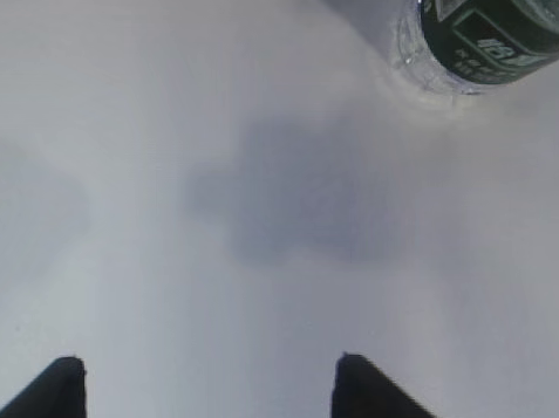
Relative to my fingertips, how far to the side is the bottle located at [469, 39] in inches? Positive means right. -> +4
From the gripper's perspective, how far above or below its aim is the bottle located at [469, 39] in inches? Count up as positive. -> +3
How much more forward travel do the fingers need to be level with the bottle located at [469, 39] in inches? -> 5
